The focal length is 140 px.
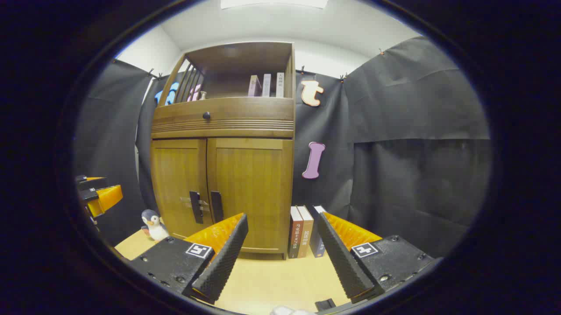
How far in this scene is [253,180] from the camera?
0.424m

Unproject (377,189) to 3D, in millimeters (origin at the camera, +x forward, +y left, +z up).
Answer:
(738, -625, -210)

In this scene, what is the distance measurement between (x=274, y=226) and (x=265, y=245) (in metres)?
0.121

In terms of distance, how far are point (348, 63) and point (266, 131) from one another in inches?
55.06

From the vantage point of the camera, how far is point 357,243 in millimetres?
78

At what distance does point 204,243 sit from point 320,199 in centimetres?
106.0

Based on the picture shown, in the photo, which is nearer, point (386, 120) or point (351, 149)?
point (386, 120)

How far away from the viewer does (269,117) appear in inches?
16.28

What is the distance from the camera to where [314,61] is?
0.950 meters

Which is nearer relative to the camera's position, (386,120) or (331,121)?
(386,120)

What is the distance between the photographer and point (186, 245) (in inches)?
2.45

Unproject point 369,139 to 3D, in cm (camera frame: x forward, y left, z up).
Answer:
(79.7, -59.7, 16.2)

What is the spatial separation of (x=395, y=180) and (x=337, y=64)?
125.4 cm

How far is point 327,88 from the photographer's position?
984 millimetres

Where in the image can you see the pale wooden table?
[267,280]

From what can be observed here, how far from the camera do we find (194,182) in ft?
1.332

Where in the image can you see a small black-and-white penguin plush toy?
(153,224)

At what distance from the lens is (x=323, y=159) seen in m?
1.011

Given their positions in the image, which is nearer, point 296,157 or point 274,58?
point 274,58
